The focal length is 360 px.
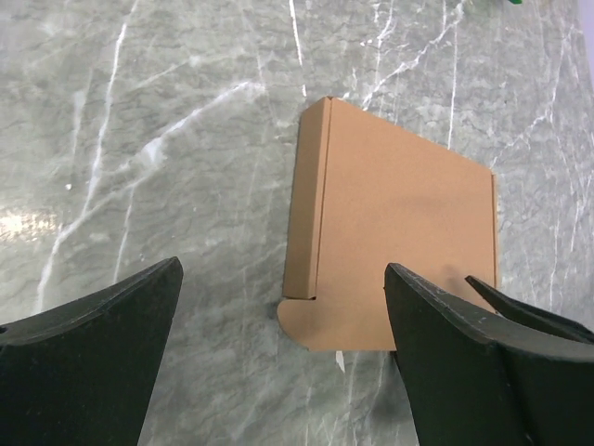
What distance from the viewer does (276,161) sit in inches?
9.81

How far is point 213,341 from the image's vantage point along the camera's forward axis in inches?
8.36

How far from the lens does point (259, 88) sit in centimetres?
24.9

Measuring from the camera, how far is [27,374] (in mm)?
66

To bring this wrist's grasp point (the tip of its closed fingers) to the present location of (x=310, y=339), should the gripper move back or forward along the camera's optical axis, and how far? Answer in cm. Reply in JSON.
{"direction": "forward", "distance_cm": 6.6}

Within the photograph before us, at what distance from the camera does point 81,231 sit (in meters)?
0.18

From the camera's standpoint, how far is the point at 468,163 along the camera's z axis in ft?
1.04

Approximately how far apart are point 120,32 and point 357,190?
16.9 centimetres

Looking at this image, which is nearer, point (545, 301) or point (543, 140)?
point (545, 301)

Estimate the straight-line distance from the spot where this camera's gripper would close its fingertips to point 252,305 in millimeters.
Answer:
88

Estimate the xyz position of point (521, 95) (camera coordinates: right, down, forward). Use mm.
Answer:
(286, -165, 455)

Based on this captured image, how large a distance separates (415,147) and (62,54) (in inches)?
9.22

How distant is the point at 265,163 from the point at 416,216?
0.12 m

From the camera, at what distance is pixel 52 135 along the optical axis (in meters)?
0.18

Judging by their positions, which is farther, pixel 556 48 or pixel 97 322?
pixel 556 48

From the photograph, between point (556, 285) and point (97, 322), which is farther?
point (556, 285)

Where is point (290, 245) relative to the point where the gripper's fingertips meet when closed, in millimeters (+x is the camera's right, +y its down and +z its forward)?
(2, -4, 94)

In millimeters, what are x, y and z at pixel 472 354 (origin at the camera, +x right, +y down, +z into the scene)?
(37, 27, 74)

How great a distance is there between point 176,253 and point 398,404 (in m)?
0.21

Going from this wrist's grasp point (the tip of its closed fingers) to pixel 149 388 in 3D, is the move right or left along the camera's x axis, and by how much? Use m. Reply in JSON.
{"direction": "left", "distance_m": 0.043}

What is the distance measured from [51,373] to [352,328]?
0.595 ft

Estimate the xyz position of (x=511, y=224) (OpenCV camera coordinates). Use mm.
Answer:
(244, -1, 407)

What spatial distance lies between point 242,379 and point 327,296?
0.235 ft

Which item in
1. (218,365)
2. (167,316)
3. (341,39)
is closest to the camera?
(167,316)

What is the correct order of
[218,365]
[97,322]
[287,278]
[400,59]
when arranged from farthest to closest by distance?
[400,59], [287,278], [218,365], [97,322]

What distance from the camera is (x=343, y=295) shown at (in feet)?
0.75

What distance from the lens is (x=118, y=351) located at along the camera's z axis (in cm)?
9.8
